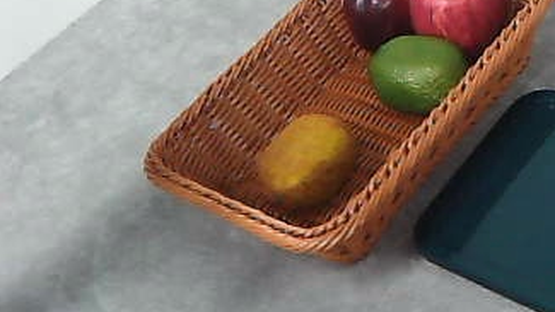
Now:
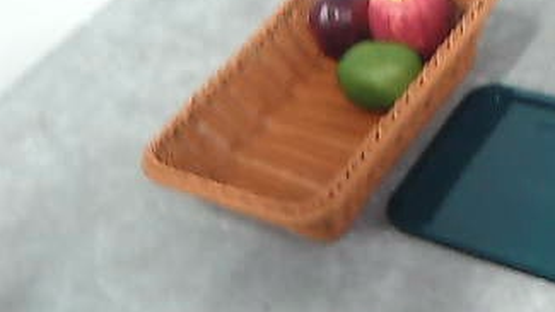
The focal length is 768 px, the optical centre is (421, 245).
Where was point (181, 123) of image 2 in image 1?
[193, 119]
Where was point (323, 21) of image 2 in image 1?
[359, 8]
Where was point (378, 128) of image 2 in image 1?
[408, 141]
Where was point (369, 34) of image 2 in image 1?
[410, 26]
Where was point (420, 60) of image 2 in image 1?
[465, 61]
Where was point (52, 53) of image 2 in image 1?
[75, 25]
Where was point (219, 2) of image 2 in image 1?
out of view
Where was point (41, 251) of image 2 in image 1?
[38, 248]
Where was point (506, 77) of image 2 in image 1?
out of view
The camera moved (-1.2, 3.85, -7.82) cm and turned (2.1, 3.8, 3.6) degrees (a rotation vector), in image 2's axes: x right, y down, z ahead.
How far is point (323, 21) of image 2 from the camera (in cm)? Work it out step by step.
In image 1: (359, 8)
Lens distortion: small
With the camera's turn undone = (359, 8) rotated by (-2.1, -3.8, -3.6) degrees = (294, 43)
Shift in x = 294 - 323 = -29 px
Pixels from centre = 294 - 421 = -127 px
Depth = (focal length · move right - pixels from centre · move ahead) / shift = (768 · (-1.2) - (-127) · (-7.82)) / (-29) = (-921.6 - 993.14) / (-29) = -1914.74 / (-29) = 66.0 cm
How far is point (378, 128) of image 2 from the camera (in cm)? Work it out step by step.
In image 1: (408, 141)
Lens distortion: small
With the camera's turn undone = (408, 141) rotated by (-2.1, -3.8, -3.6) degrees = (351, 172)
Shift in y = 172 - 128 = 44 px
Pixels from centre = 172 - 245 = -73 px
Depth = (focal length · move down - pixels from centre · move ahead) / shift = (768 · 3.85 - (-73) · (-7.82)) / 44 = (2956.8 - 570.86) / 44 = 2385.94 / 44 = 54.2 cm
